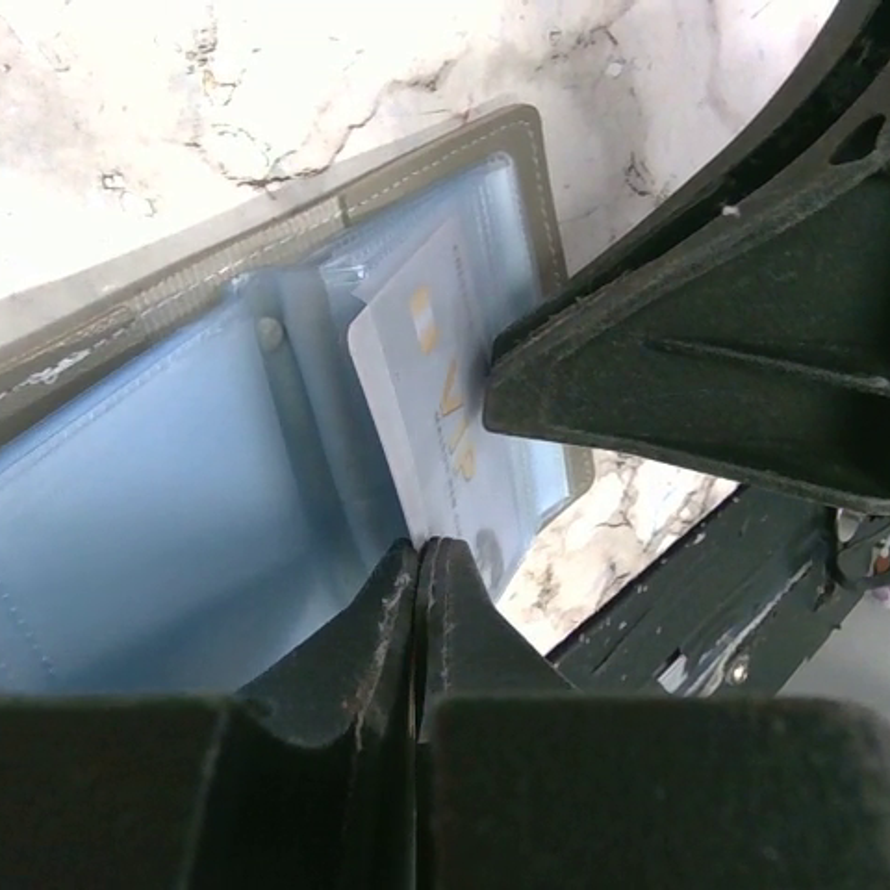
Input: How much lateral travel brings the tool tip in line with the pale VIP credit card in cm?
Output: left 0.3cm
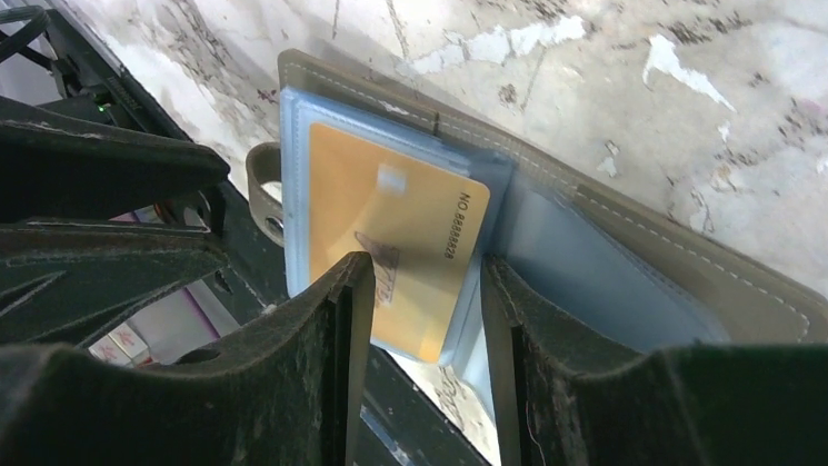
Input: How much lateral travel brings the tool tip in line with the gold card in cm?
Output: left 0.8cm
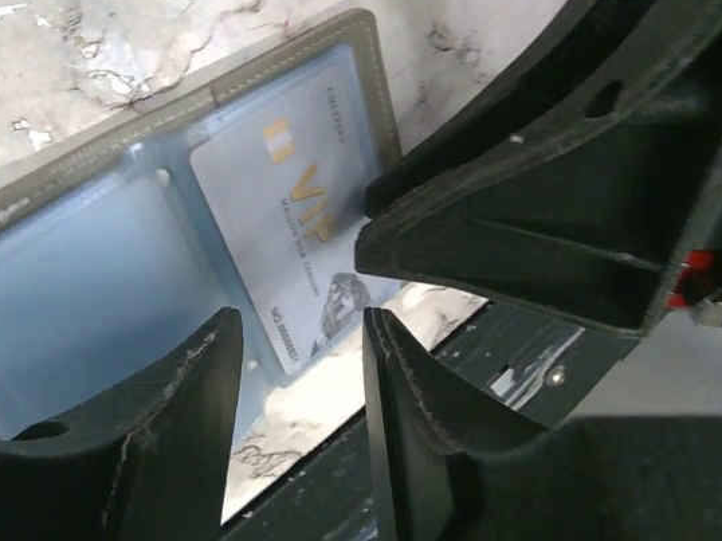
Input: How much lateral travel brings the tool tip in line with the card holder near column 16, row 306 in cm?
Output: left 6.8cm
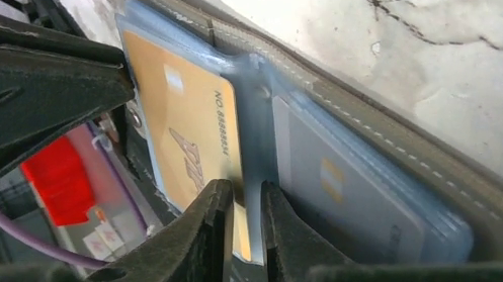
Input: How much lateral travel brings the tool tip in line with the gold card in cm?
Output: left 1.9cm
